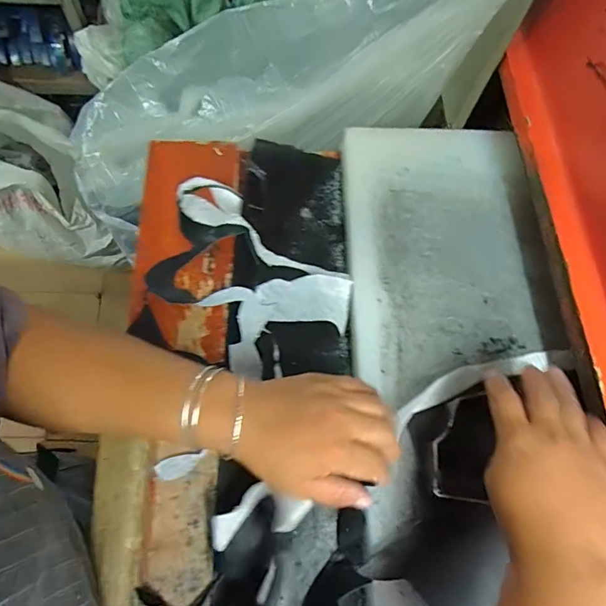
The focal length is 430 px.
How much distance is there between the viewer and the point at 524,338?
0.458m

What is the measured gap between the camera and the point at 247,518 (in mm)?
366

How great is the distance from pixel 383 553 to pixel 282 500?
0.120m

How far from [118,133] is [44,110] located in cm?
90.9

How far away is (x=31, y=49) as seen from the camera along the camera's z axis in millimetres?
1190

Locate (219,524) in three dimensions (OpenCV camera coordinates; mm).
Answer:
(-68, 179, 346)

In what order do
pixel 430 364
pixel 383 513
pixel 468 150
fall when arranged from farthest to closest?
1. pixel 468 150
2. pixel 430 364
3. pixel 383 513

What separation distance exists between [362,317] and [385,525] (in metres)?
0.200

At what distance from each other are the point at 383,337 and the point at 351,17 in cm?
38.5

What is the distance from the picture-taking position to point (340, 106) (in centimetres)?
55.1

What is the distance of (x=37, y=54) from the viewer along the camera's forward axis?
3.937ft

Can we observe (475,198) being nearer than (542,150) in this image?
No

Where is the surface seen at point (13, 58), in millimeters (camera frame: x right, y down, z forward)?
(-832, -700, 1225)

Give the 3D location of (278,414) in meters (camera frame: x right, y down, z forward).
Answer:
(-0.018, 0.081, 0.311)

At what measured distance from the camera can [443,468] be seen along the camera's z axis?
1.265 ft

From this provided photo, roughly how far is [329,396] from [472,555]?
8.03 inches

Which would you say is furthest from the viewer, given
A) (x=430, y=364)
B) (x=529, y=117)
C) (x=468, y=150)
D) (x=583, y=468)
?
(x=468, y=150)

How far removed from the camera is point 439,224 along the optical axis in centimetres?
50.5

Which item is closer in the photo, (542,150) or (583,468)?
(583,468)

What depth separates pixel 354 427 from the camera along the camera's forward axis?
1.038ft

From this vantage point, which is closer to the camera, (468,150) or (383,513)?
(383,513)

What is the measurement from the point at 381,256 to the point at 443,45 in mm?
241

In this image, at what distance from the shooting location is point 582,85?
0.426 metres
